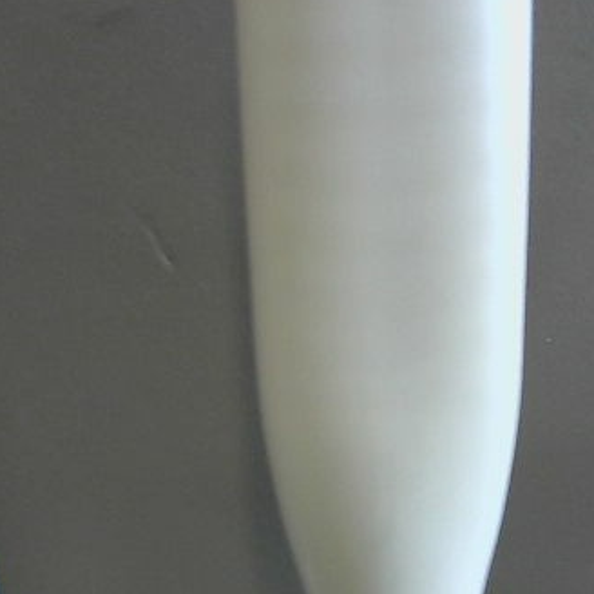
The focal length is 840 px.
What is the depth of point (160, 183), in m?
0.259
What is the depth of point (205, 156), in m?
0.257
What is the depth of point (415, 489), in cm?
10.9
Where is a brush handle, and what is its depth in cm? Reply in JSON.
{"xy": [384, 26], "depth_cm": 10.2}
